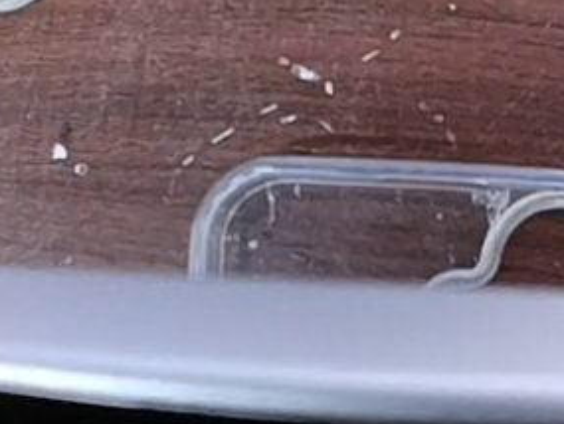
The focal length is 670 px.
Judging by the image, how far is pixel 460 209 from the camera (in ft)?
0.359

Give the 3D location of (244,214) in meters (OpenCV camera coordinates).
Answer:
(-0.006, 0.001, 0.117)

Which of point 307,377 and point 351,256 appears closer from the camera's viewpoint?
point 307,377

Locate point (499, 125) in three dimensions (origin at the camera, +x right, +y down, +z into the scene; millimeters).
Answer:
(37, -15, 109)

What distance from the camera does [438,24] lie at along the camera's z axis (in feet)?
0.370

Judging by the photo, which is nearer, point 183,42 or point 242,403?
point 242,403

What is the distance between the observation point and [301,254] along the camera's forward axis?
0.114 metres

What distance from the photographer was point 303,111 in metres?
0.116

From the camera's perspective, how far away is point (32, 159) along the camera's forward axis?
0.414 feet

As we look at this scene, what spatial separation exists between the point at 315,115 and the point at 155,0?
39mm

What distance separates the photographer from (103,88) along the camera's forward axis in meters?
0.124

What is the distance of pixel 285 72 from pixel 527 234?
50 mm

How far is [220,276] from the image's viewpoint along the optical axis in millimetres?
116

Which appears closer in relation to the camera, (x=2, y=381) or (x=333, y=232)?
(x=2, y=381)

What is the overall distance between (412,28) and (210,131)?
4.0 cm

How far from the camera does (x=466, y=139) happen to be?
110mm

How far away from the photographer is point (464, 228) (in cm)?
10.9

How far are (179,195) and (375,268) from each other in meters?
0.037

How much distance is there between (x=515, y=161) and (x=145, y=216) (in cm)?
6.6

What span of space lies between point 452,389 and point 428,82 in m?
0.084

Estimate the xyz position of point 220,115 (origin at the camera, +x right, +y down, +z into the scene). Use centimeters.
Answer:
(-1.1, -1.7, 11.9)
